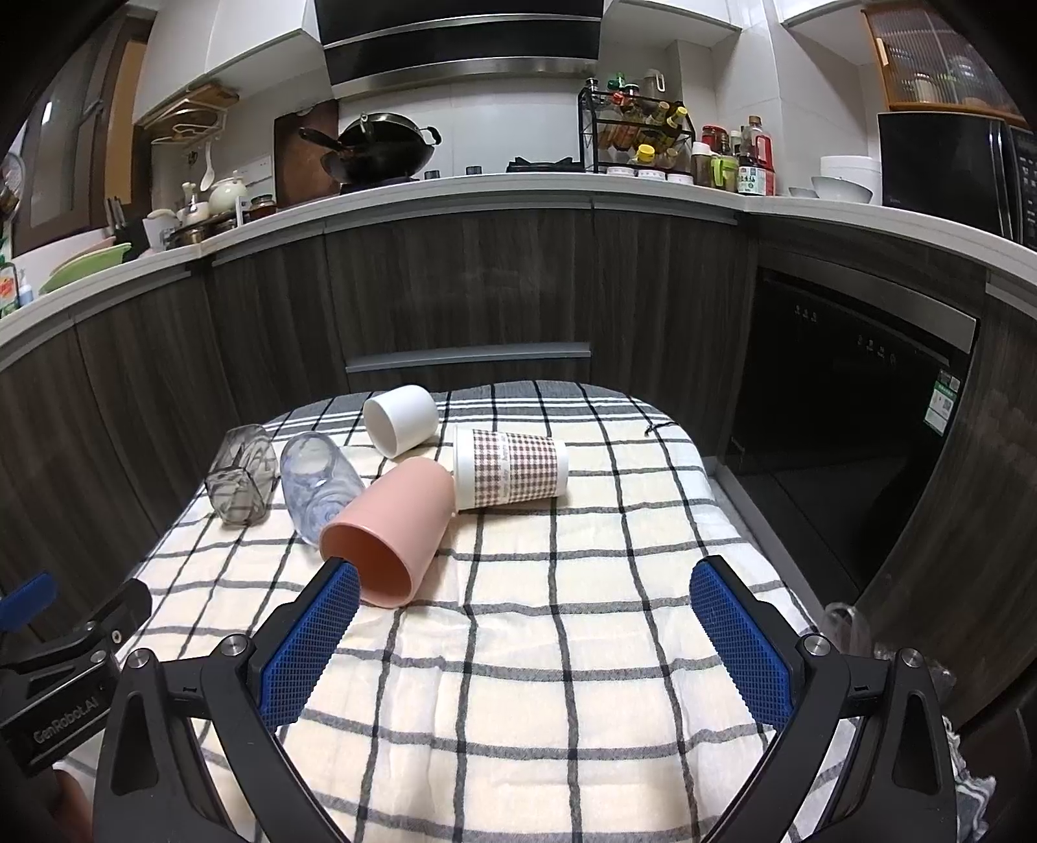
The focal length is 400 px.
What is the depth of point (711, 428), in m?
1.012
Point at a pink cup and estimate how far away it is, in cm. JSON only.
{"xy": [390, 531], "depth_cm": 22.7}
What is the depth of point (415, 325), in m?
0.847
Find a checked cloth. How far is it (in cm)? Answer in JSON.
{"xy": [549, 692], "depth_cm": 19.6}
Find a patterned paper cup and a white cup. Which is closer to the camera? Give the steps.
Patterned paper cup: pixel (494, 466), depth ≈ 30.9 cm
White cup: pixel (401, 417), depth ≈ 38.7 cm
Depths: 30.9 < 38.7
Closer: patterned paper cup
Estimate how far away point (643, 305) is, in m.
0.842
